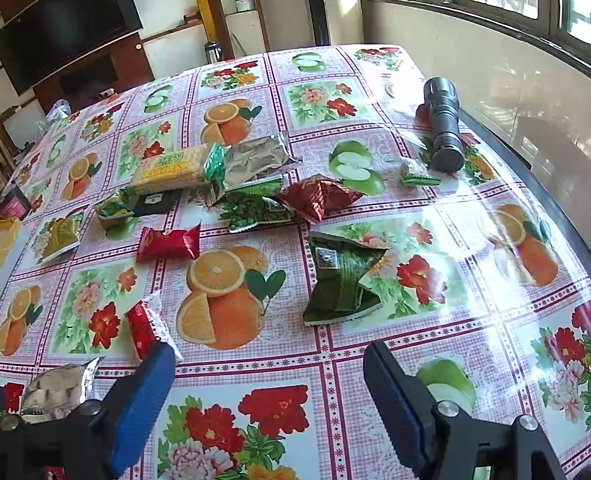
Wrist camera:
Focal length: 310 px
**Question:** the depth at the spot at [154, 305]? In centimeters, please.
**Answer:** Approximately 19.5 cm.

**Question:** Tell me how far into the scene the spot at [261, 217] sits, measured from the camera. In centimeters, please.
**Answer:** The camera is 24.4 cm from the spot at [261, 217].

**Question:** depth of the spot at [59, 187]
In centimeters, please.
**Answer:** Around 37.8 cm.

